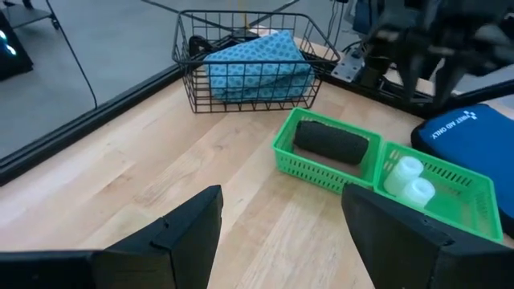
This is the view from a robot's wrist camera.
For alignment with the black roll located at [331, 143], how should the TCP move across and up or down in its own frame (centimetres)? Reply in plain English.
The sideways and vertical offset from the gripper's axis to the black roll located at [331, 143] is 9.7 cm to the right and 7.2 cm down.
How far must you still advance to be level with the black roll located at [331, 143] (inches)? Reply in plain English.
The forward offset of the black roll located at [331, 143] from the gripper's fingertips along the tool axis is 10.7 in.
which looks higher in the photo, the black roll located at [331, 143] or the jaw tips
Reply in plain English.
In the photo, the black roll located at [331, 143] appears higher than the jaw tips.
